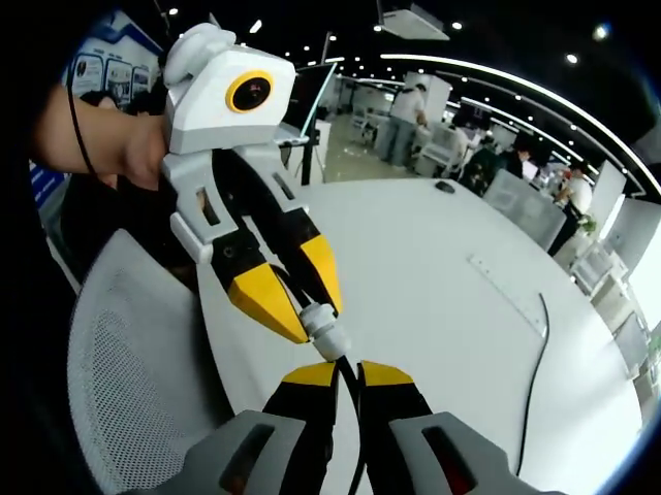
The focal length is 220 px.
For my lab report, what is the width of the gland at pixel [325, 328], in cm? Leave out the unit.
1.7

